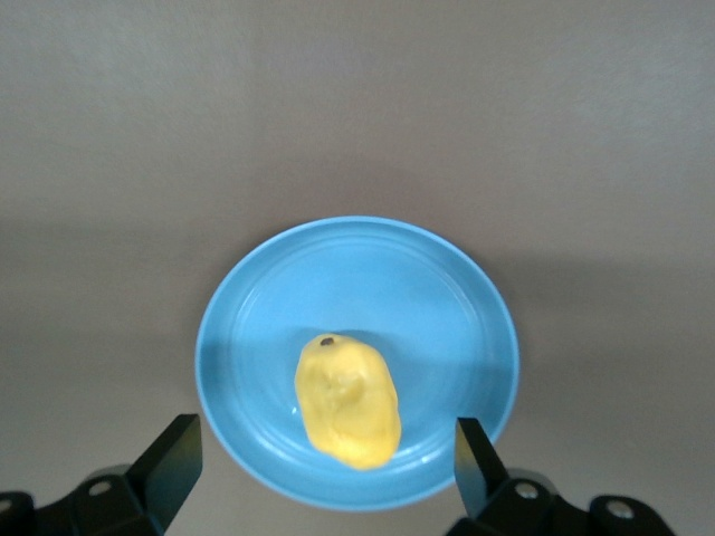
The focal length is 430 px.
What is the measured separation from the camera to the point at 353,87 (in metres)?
0.245

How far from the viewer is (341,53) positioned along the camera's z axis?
24.0 centimetres

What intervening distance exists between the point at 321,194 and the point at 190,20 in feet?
0.388

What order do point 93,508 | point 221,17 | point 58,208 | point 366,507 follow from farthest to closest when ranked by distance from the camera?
point 366,507 → point 58,208 → point 221,17 → point 93,508

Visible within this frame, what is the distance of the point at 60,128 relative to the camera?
0.250 m

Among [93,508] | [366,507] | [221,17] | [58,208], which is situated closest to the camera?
[93,508]

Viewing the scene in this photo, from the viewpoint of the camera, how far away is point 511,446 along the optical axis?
0.965 feet

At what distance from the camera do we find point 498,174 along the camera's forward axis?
10.06 inches

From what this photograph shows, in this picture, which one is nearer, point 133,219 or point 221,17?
point 221,17

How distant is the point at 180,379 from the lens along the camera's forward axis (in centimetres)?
28.7

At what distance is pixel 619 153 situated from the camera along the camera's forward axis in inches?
9.92

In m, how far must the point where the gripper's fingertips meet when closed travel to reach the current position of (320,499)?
0.152

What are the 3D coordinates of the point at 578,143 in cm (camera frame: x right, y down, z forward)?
(12.7, -7.4, 25.1)

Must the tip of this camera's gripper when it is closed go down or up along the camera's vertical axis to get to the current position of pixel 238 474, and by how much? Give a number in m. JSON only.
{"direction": "down", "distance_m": 0.084}

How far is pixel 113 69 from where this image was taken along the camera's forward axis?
0.243 metres

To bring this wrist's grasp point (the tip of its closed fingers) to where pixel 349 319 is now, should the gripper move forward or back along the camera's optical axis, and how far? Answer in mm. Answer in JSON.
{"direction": "forward", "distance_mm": 105}

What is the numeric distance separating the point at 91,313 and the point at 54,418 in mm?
85

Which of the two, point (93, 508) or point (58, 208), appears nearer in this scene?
point (93, 508)

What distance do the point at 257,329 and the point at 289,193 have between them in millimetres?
87

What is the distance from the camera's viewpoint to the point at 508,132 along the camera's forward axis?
250mm

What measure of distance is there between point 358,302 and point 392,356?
0.042 metres

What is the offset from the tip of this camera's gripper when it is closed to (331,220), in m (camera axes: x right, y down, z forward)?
(-0.005, -0.087, 0.078)

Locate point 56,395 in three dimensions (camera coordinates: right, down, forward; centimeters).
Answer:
(-20.6, 8.6, 29.0)

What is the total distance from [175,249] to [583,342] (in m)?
0.266

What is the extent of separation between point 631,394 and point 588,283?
0.086 meters

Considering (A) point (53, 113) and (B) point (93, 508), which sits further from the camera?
(A) point (53, 113)

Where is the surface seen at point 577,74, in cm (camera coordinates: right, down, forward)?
(12.2, -11.1, 24.2)
